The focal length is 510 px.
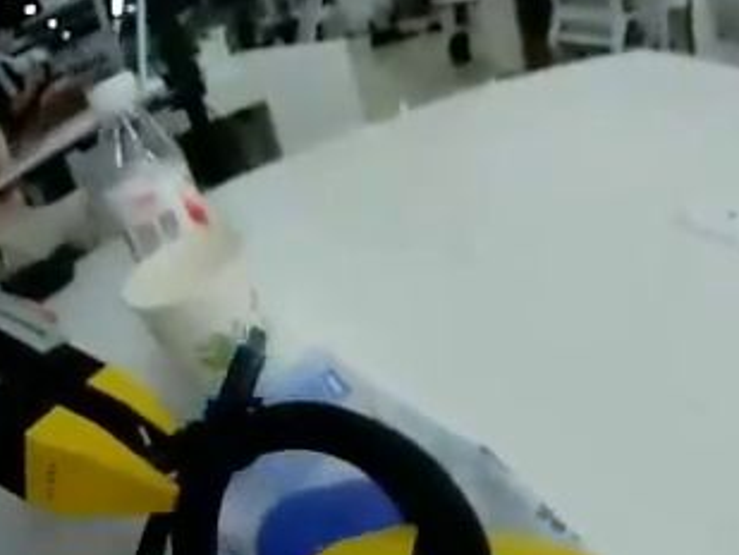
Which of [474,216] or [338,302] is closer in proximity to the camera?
[338,302]

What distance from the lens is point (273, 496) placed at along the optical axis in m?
0.20

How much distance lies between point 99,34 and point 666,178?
463.3 centimetres

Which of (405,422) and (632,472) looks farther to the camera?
(405,422)

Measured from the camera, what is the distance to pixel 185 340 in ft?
0.74

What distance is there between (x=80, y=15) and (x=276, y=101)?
3123 mm

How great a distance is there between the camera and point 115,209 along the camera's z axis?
27.8cm

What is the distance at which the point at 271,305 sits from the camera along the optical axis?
0.34m

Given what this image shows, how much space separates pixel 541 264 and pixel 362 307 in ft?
0.38

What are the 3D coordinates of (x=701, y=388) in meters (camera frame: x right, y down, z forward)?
(0.150, 0.050, 0.192)

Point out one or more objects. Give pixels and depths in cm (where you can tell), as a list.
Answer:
- bottle (147, 190): 27.5 cm
- cable (300, 477)
- cup (199, 302): 21.7 cm

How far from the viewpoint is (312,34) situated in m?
4.39

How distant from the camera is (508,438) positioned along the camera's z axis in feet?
0.67

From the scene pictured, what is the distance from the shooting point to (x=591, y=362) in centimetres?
22.6

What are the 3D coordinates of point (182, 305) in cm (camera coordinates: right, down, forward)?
(-8.3, 1.1, 21.4)

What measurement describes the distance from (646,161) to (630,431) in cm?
30.8

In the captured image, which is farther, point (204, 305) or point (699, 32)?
point (699, 32)

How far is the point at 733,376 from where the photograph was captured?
190 millimetres
